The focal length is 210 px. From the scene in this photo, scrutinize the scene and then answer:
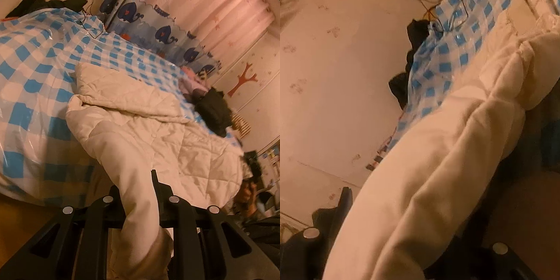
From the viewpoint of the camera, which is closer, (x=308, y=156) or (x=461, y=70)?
(x=461, y=70)

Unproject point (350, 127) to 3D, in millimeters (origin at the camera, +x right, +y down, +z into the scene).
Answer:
(-392, -74, 1121)

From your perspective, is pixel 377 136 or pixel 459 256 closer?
pixel 459 256

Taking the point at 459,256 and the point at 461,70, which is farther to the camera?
the point at 461,70

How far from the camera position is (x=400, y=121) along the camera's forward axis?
1.15 meters

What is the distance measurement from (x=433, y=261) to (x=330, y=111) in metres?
1.19

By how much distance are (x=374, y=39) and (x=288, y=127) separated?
857mm

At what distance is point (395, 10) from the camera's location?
1.43 m

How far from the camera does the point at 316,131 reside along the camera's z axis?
3.484ft

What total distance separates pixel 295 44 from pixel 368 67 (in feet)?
1.92

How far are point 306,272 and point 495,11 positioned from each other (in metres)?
0.84

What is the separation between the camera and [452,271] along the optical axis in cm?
6.2

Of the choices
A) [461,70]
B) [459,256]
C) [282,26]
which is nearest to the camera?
[459,256]

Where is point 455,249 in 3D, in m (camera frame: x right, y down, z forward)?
(0.016, 0.043, 0.075)

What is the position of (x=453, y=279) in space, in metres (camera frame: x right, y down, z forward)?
(0.014, 0.046, 0.058)

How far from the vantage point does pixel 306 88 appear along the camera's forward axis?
3.658 ft

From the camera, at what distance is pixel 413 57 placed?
108.6 cm

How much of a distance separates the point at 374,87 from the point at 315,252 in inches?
48.92

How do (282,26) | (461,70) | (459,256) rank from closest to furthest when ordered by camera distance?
1. (459,256)
2. (461,70)
3. (282,26)

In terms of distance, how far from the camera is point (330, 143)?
1.07m

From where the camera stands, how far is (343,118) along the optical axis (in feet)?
3.69

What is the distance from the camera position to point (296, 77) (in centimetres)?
111.7

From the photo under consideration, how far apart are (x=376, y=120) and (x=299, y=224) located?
0.72 meters
